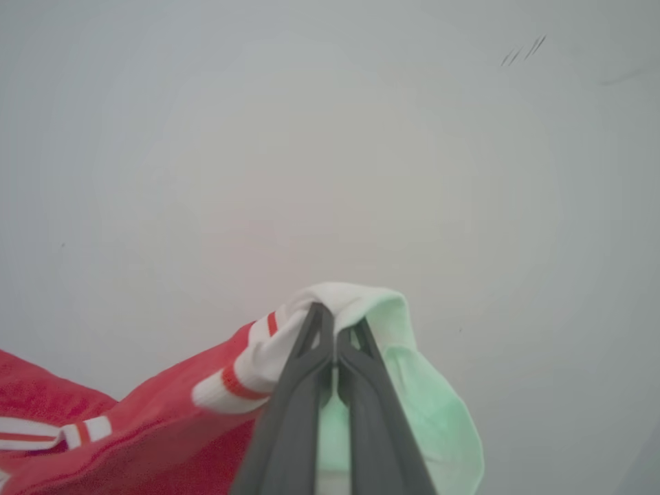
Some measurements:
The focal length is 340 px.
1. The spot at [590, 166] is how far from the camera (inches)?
about 12.8 inches
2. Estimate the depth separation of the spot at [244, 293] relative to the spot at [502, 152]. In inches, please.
about 3.4 inches
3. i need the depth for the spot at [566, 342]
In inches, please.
about 14.2 inches
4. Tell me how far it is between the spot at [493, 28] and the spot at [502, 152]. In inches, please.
about 4.6 inches
